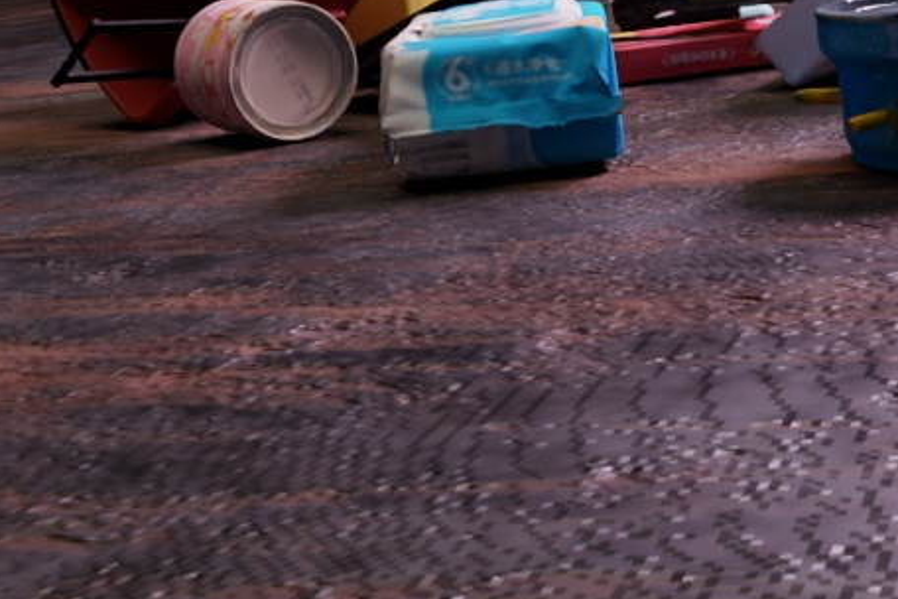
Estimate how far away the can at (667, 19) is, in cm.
113.4
